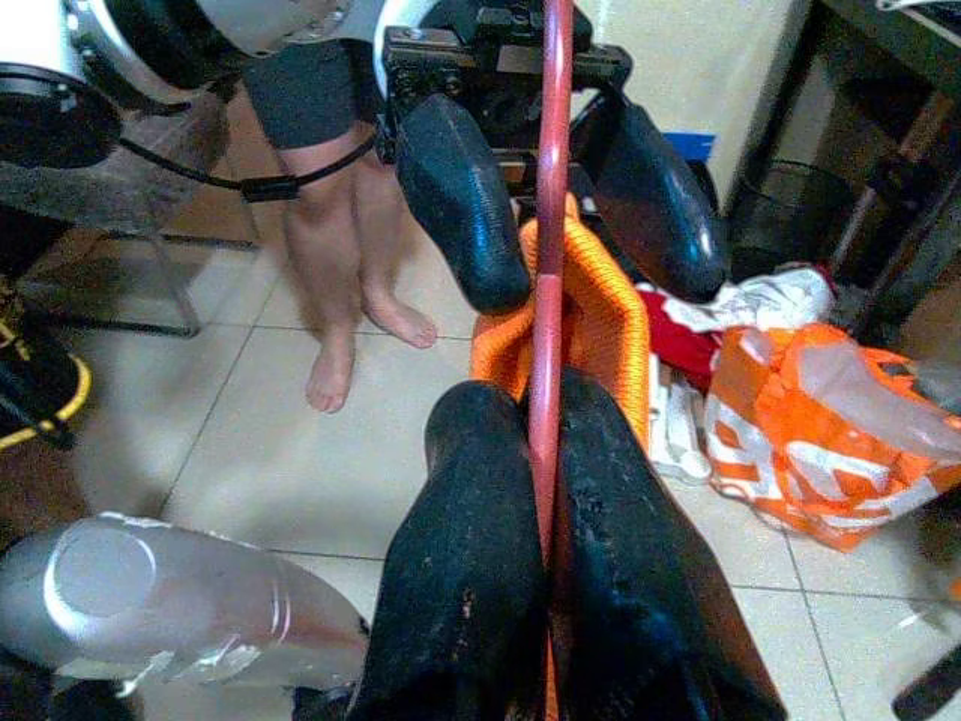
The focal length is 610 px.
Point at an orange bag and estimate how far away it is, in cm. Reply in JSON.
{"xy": [826, 436], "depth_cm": 84.7}
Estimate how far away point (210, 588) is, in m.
0.37
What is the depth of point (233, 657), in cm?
39.3
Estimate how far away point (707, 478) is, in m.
1.05
